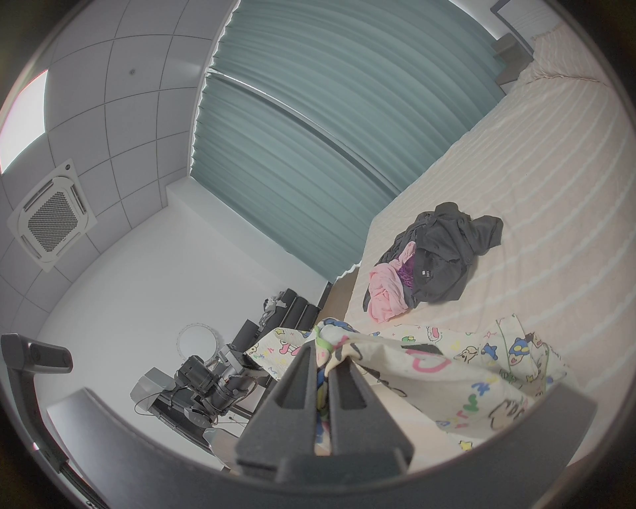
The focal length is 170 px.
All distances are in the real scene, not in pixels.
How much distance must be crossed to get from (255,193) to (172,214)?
1.492 metres

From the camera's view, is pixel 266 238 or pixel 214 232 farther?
pixel 266 238

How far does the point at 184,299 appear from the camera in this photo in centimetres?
173.9

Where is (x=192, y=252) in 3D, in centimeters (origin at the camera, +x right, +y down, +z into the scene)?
(-173.7, -2.4, 205.8)

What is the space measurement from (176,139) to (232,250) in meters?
1.696

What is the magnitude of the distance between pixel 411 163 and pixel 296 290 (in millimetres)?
1922

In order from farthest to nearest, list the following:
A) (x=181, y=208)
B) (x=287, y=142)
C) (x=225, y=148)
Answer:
(x=181, y=208) > (x=225, y=148) > (x=287, y=142)

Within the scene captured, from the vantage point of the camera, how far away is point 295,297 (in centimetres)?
216.5

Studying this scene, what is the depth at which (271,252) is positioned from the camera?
7.575ft

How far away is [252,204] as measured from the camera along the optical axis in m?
2.141

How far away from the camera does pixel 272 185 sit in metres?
1.874

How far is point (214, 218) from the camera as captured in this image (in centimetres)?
209.6

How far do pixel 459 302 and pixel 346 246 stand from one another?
175.0 cm

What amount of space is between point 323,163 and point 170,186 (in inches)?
89.24

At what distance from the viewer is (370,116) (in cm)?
112.0

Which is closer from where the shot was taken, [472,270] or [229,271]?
[472,270]

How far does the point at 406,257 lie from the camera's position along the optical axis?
49.0 cm

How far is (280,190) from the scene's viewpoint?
1.874 metres

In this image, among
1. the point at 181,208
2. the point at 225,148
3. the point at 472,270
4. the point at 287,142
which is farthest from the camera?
the point at 181,208

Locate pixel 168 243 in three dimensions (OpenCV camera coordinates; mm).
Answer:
(-2094, -150, 1921)

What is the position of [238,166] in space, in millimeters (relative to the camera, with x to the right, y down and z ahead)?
(-961, -1074, 1835)

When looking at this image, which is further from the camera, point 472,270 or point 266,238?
point 266,238

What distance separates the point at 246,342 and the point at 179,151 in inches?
102.78
